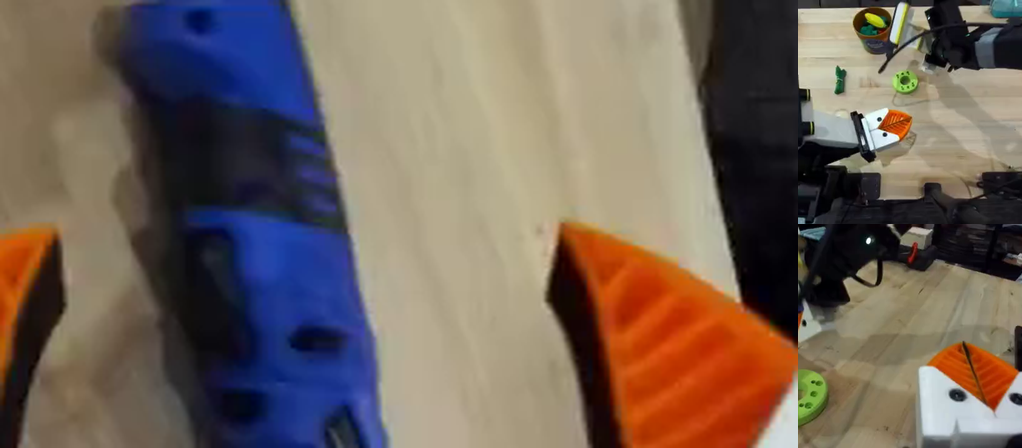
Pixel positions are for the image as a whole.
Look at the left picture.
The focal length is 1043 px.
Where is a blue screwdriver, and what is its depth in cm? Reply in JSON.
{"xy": [269, 392], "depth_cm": 25.5}
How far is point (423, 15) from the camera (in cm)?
32.6
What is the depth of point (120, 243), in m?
0.26
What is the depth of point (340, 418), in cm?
26.1
